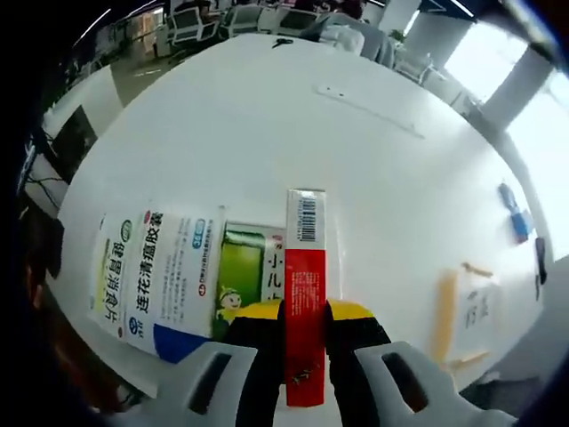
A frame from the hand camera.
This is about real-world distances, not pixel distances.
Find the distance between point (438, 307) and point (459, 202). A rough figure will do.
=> They're about 0.25m apart.
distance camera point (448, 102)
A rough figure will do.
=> 2.01m from the camera.
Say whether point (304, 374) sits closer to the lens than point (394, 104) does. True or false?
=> true
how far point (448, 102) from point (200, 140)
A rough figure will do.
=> About 3.57m apart.
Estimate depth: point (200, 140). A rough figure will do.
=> 0.23m.
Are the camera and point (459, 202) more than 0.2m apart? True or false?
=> true
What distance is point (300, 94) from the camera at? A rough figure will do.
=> That's 0.33m.
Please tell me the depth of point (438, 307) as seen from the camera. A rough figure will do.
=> That's 0.20m.
